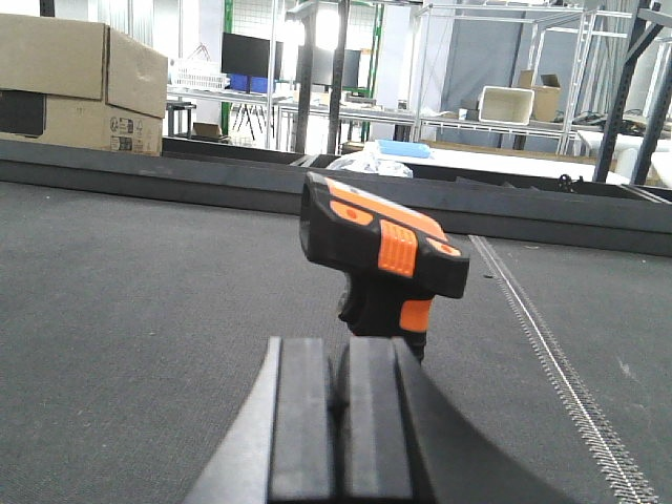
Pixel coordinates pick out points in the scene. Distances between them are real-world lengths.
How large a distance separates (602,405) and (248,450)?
1.427 feet

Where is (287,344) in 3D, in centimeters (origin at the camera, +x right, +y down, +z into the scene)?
(-1.0, 2.2, 10.7)

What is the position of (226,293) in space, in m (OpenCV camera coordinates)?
(-0.123, 0.064, 0.581)

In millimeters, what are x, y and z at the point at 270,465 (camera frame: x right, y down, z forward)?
(-10, 35, 79)

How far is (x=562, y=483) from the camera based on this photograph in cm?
34.3

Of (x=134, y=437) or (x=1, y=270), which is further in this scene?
(x=1, y=270)

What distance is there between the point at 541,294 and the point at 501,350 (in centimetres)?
18.5

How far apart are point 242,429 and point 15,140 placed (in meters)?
1.007

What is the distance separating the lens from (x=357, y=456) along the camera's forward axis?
7.7cm

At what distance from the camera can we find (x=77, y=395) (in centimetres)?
38.5

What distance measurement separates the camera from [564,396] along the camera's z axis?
44.2cm

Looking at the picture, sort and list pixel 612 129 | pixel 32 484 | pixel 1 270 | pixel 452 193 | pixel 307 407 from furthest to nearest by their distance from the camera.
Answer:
pixel 612 129 > pixel 452 193 > pixel 1 270 > pixel 32 484 > pixel 307 407

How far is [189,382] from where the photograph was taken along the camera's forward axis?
0.412 m

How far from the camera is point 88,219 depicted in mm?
783

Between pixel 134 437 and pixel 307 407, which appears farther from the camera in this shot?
pixel 134 437

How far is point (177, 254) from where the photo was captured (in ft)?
2.236

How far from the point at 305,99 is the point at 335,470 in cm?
186.5

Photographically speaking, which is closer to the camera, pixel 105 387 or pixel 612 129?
pixel 105 387

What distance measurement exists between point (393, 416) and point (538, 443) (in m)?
0.345

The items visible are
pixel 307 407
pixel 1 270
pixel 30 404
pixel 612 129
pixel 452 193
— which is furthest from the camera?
pixel 612 129

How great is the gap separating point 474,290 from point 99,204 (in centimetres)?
62.1

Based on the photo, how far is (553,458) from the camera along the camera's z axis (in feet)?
1.201

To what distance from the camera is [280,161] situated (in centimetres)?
181.8
